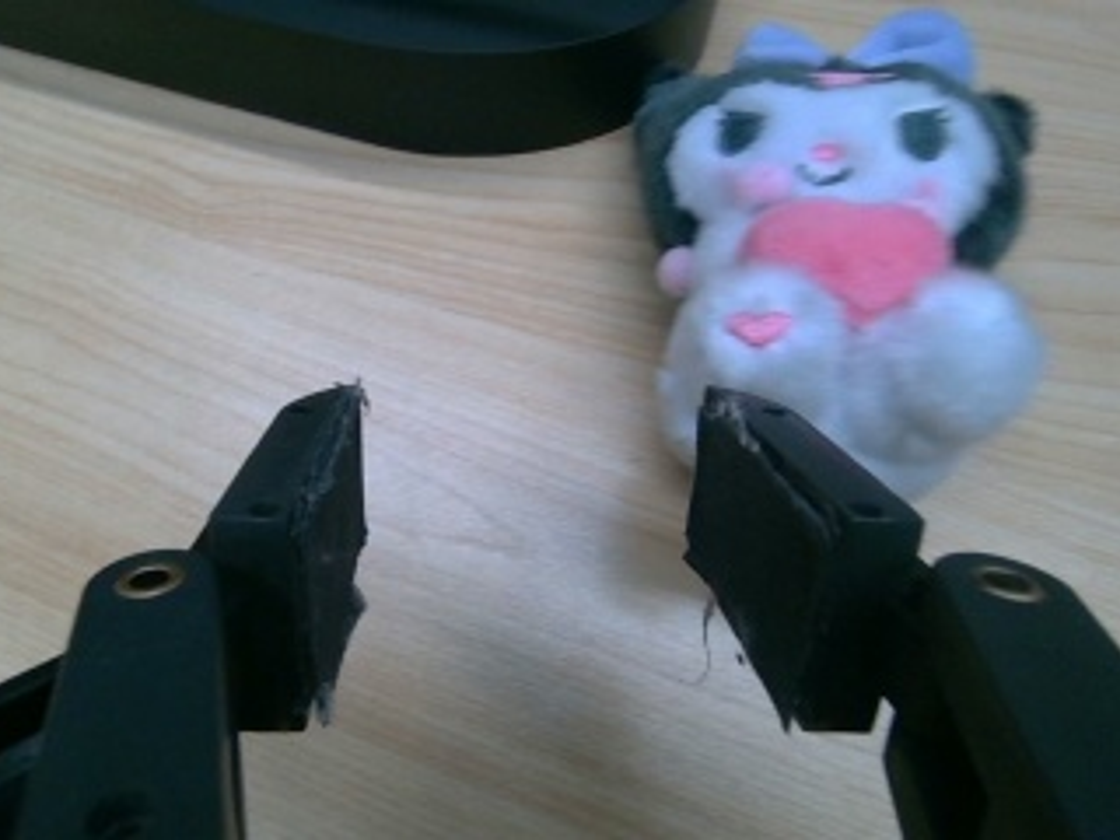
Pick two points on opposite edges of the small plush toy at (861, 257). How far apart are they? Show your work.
Physical span ~ 6.2 cm
Opposite edges: (659, 277), (1011, 244)
Apparent span = sqrt((1011 - 659)**2 + (277 - 244)**2) = 354 px
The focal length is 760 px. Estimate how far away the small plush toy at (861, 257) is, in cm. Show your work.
Distance from the camera = focal length * physical span / apparent span = 760 * 6.2 / 354 = 13.3 cm
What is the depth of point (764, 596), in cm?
8.2
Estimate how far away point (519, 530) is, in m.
0.144
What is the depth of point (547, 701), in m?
0.127
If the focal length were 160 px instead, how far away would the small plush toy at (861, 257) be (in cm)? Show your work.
Distance from the camera = focal length * physical span / apparent span = 160 * 6.2 / 354 = 2.8 cm
